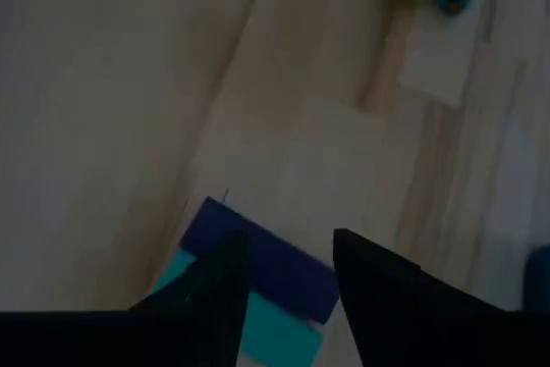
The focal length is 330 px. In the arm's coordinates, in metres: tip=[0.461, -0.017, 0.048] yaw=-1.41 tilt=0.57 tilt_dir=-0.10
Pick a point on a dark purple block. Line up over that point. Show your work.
Dark purple block: pixel (290, 278)
Where the gripper would land: (269, 244)
Gap right in the image ≈ 0.010 m
Gap up in the image ≈ -0.015 m
Image right, in the arm's axes = (cos(yaw), sin(yaw)) = (cos(-1.41), sin(-1.41)) = (0.160, -0.987)
Image up, in the arm's axes = (-sin(yaw), cos(yaw)) = (0.987, 0.160)
Move = gap right × image right + gap up × image up = 0.010 × (0.160, -0.987) + (-0.015) × (0.987, 0.160) = (-0.013, -0.012) m
New position = tip + move = (0.461, -0.017) + (-0.013, -0.012) = (0.448, -0.029) m
Distance to move = √((-0.013)² + (-0.012)²) = 0.018 m
Lined up before the move (within 0.02 m)? 0.018 < 0.02, so yes
